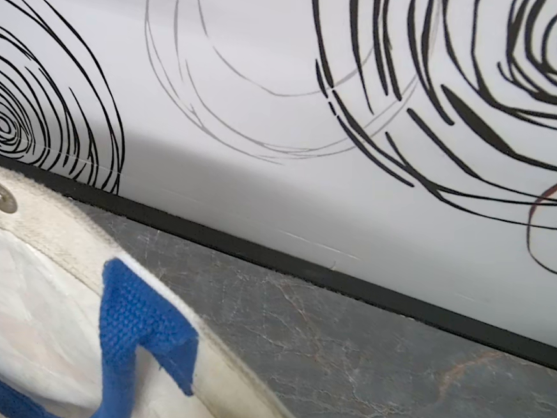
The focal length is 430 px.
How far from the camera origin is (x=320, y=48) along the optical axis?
0.327m

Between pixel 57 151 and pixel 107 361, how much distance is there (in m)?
0.377

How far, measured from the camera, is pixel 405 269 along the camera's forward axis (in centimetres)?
44.4

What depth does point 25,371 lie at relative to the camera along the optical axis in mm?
223

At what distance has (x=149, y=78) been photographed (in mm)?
367

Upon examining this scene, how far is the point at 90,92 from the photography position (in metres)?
0.388

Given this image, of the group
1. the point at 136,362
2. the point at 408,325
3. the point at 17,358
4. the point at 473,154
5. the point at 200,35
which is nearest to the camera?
the point at 136,362

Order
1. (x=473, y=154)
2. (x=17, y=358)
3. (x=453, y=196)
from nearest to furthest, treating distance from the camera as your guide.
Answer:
(x=17, y=358) → (x=473, y=154) → (x=453, y=196)

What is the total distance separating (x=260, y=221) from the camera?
44.3cm

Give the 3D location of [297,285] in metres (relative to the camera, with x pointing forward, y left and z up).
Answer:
(0.416, -0.015, -0.068)

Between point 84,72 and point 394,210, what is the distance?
0.299 meters

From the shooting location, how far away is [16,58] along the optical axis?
37.8cm

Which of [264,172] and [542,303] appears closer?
[264,172]

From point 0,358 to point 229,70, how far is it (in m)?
0.257

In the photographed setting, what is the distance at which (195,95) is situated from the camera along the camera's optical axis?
369 mm

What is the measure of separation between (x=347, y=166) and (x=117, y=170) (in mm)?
231

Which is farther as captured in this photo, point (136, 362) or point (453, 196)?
point (453, 196)

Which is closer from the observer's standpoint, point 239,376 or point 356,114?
point 239,376

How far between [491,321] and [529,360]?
0.041 meters

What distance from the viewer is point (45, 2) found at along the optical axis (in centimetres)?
33.9

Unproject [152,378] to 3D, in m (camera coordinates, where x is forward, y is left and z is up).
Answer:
(0.140, 0.044, -0.055)

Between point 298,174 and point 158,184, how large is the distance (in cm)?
14.7

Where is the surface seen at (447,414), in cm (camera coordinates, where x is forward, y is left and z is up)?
(37.7, -13.2, -15.7)
